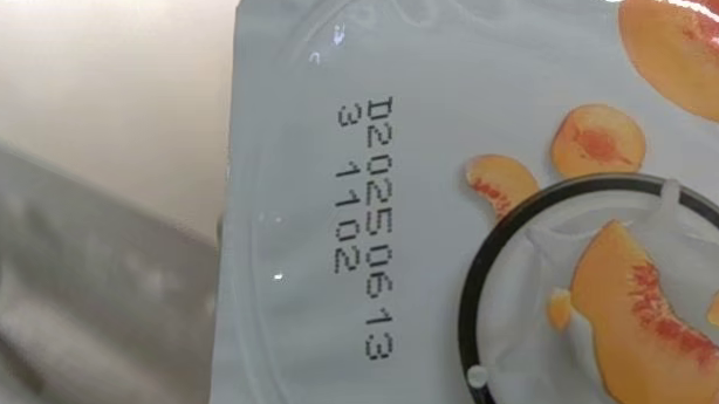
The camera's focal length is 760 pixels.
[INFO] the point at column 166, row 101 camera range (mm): 664
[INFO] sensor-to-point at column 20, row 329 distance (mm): 1184
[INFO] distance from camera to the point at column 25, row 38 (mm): 775
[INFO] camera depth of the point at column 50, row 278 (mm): 1127
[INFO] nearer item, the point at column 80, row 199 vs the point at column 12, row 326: point at column 80, row 199
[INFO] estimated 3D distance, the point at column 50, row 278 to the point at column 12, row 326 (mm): 131
